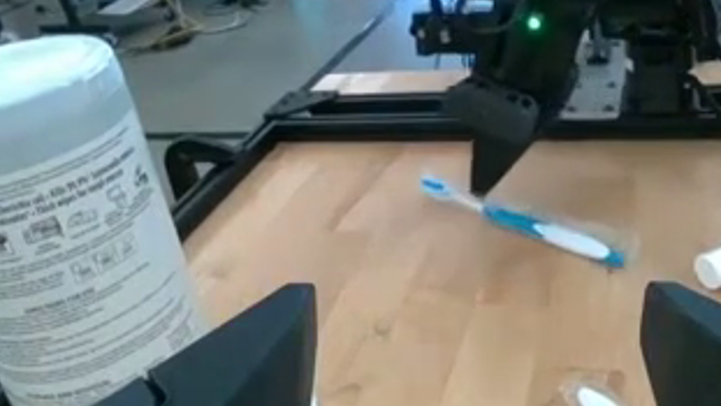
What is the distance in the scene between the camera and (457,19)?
490 millimetres

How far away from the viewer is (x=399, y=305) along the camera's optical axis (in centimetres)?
48.9

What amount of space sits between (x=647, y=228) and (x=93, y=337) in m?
0.36

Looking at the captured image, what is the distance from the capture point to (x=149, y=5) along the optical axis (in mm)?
4457

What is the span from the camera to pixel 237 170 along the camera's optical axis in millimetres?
686

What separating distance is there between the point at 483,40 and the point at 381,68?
9.073 ft

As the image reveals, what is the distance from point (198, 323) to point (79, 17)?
4528mm

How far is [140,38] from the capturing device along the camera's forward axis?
4281 millimetres

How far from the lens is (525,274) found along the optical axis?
0.49 metres

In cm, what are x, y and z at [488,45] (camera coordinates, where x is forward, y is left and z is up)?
(48.3, -8.4, 10.3)

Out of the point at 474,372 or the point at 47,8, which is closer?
the point at 474,372

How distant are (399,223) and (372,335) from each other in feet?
0.42

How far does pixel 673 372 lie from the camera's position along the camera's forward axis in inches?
3.69

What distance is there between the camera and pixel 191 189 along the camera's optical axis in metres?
0.70

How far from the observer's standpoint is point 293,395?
0.304 ft

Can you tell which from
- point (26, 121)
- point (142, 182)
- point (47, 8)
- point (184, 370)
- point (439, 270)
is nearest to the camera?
point (184, 370)

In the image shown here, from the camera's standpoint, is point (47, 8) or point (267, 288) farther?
point (47, 8)

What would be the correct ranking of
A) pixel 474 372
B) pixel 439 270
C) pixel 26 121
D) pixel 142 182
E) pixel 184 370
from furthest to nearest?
pixel 439 270 > pixel 474 372 > pixel 142 182 > pixel 26 121 > pixel 184 370

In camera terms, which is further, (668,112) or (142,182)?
(668,112)

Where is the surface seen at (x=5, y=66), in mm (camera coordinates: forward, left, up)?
(349, 161, 63)

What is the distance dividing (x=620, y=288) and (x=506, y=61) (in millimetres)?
161

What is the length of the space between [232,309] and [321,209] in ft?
0.43

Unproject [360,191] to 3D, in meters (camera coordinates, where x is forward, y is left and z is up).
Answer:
(0.633, -0.001, 0.010)
